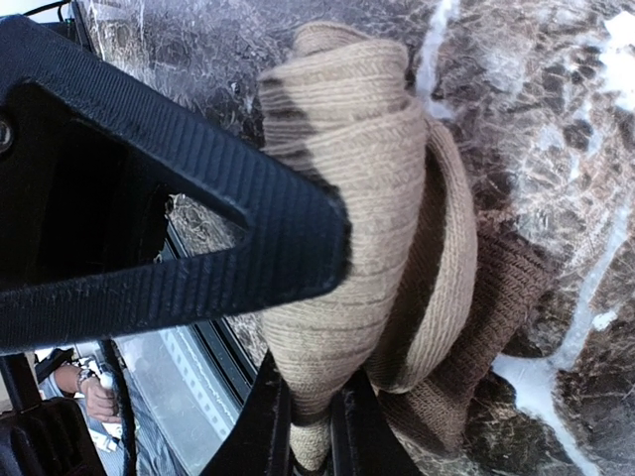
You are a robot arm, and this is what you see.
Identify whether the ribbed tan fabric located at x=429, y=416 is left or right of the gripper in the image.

right

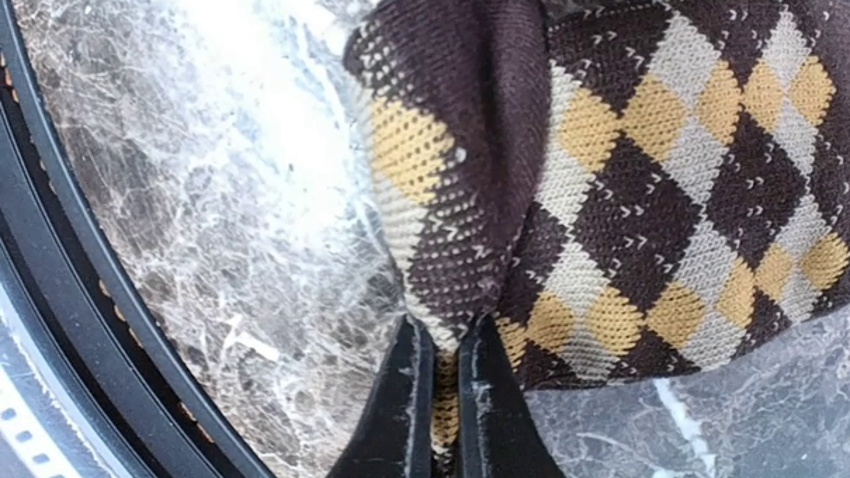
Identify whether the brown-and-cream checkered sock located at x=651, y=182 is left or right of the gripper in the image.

right

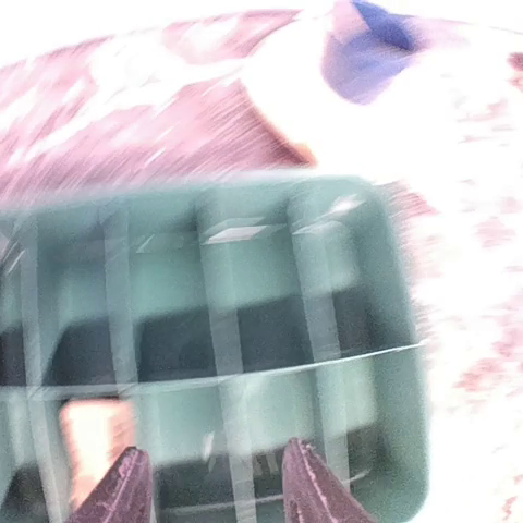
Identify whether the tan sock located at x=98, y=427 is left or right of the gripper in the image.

left

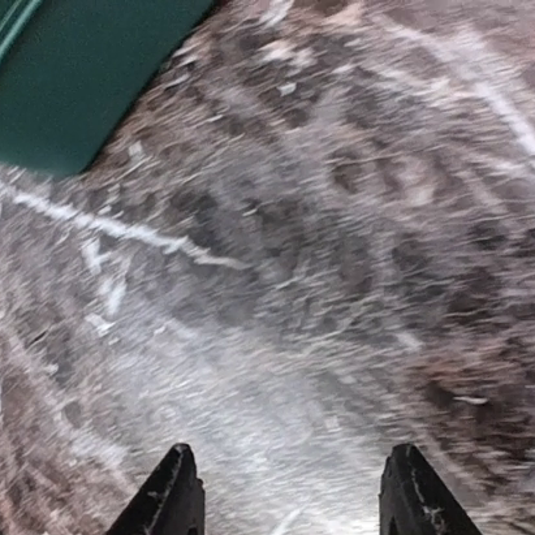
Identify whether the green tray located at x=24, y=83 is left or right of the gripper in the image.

left

